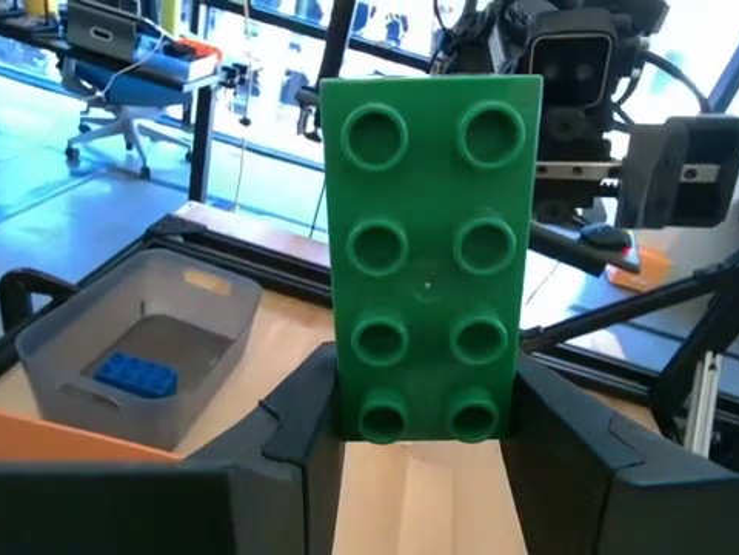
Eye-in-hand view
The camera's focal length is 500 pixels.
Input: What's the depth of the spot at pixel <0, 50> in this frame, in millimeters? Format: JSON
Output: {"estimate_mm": 3261}
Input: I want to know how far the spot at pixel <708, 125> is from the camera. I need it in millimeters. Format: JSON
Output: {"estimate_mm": 276}
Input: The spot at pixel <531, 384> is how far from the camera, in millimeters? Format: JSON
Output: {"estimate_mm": 83}
